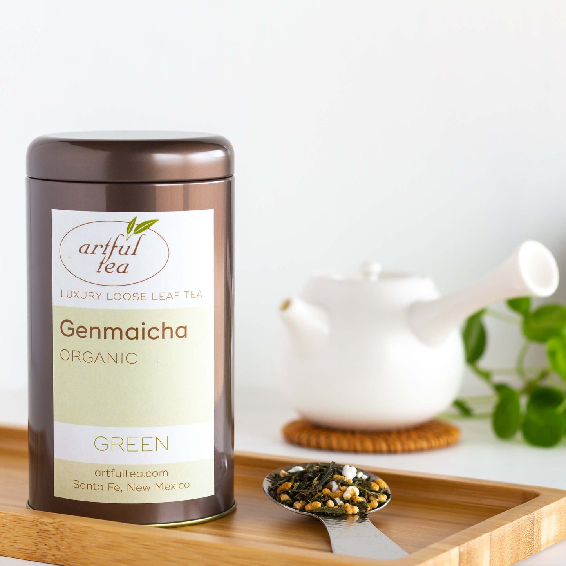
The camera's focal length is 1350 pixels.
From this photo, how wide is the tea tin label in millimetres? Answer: 61 mm.
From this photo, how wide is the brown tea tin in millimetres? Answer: 78 mm.
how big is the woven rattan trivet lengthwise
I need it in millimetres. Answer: 97 mm.
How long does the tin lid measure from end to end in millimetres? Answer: 78 mm.
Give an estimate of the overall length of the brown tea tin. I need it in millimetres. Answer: 151 mm.
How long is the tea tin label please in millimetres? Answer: 112 mm.
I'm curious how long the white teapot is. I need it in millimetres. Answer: 167 mm.
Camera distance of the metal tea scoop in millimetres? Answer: 520 mm.
